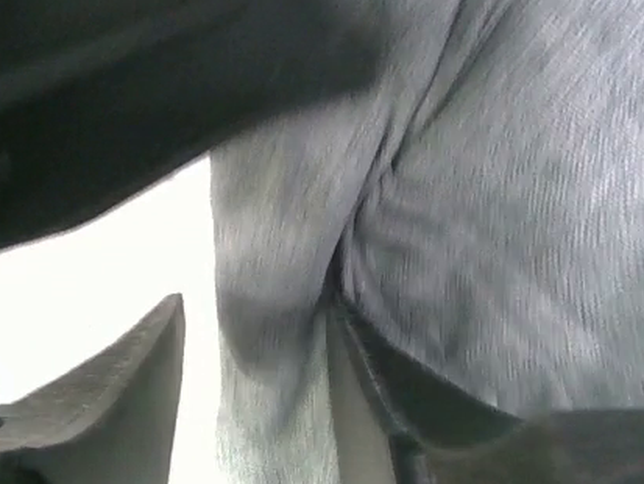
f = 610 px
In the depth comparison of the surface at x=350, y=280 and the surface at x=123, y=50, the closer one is the surface at x=123, y=50.
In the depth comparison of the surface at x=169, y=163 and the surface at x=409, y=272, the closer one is the surface at x=169, y=163.
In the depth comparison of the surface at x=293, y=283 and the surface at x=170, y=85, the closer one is the surface at x=170, y=85.
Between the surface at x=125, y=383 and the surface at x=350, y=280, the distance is 7 centimetres.
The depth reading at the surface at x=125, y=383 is 9 centimetres.
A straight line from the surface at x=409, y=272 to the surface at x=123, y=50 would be 9 centimetres long.
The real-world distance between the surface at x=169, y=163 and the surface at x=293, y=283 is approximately 6 centimetres.
